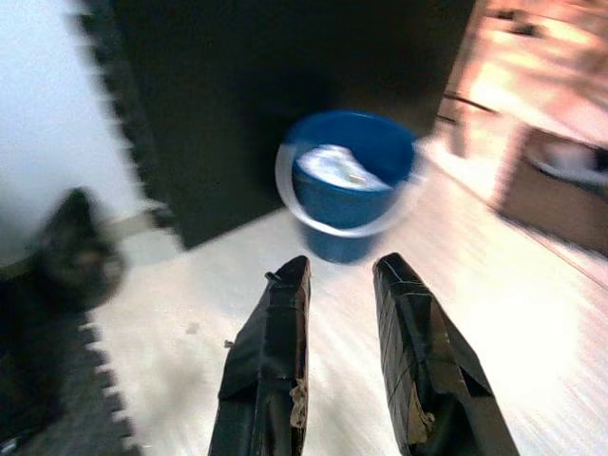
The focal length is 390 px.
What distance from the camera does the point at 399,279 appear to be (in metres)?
0.084

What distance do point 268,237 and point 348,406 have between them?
455 millimetres

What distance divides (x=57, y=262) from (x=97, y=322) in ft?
0.502

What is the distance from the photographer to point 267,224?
3.366 feet

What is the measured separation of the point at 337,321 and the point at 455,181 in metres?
0.628

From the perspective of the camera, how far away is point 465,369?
6.6cm

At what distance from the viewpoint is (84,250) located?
2.655ft

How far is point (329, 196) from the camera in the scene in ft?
2.593

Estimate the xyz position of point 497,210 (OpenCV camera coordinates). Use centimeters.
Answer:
(56.2, -3.6, 112.1)

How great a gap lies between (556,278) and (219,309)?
0.831 m

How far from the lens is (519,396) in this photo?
756mm

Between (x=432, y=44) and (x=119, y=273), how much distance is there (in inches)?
35.21

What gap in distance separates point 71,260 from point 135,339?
0.213 meters

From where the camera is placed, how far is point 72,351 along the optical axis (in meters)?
0.789

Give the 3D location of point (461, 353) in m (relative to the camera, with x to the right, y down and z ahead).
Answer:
(0.028, 0.024, 0.069)

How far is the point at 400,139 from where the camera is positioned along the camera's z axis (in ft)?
3.004

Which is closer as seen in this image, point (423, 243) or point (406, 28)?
point (406, 28)

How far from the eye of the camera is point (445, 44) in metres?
0.903

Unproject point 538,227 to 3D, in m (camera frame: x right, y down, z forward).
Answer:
(0.657, 0.013, 1.079)
